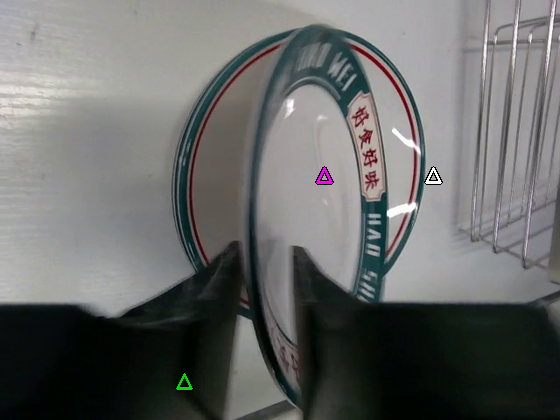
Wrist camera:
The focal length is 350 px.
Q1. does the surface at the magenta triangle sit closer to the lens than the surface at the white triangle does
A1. yes

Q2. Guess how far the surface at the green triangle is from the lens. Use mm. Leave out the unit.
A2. 64

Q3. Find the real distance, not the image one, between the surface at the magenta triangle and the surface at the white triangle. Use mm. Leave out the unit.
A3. 150

